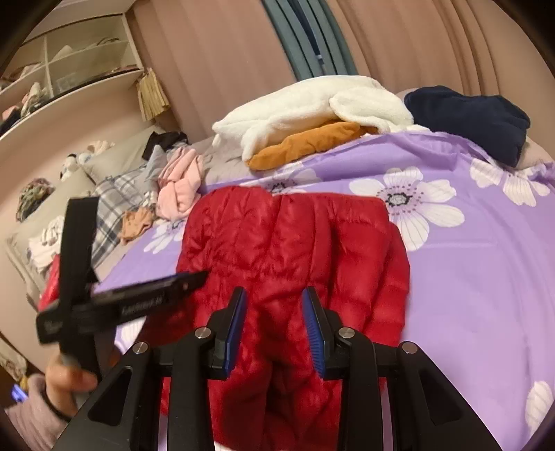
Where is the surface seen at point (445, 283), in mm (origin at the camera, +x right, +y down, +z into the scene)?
(183, 48, 177)

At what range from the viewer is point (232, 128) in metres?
0.53

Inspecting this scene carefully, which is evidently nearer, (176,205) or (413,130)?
(413,130)

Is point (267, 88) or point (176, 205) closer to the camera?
point (176, 205)

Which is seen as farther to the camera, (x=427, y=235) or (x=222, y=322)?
(x=427, y=235)

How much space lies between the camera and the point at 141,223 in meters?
0.76

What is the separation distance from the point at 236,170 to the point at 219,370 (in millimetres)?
626

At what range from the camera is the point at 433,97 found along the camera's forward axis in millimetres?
314

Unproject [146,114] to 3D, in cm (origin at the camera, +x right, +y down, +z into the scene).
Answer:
(-102.4, -97.5, 123.6)

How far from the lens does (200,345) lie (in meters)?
0.07

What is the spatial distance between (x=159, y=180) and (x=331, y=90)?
0.61 meters

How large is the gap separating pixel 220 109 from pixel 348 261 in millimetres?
1477

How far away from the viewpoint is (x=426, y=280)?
192 millimetres

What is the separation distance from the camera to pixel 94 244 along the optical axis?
66.0 cm

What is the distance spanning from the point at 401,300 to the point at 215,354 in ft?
0.48

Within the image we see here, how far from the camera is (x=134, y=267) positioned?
50.1 centimetres

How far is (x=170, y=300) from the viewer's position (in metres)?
0.14
